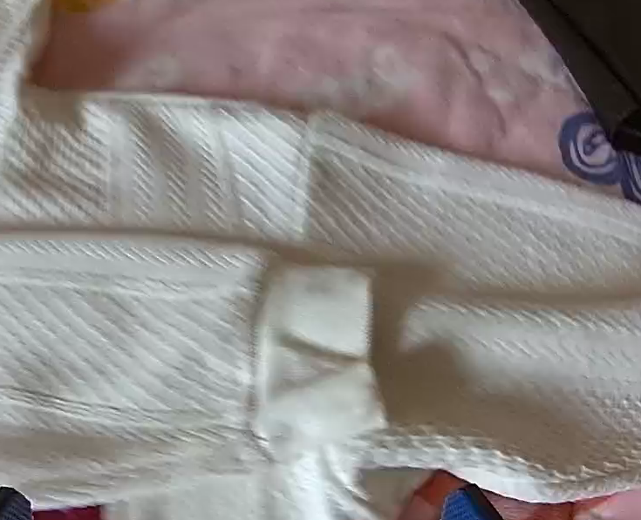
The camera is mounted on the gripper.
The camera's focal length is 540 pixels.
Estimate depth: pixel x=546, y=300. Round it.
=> 28cm or so.
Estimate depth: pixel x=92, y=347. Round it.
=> 25cm or so.
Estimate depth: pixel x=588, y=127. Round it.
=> 38cm or so.
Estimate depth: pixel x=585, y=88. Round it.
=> 39cm or so.
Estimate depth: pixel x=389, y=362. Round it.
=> 25cm or so.
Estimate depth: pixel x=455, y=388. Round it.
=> 25cm or so.
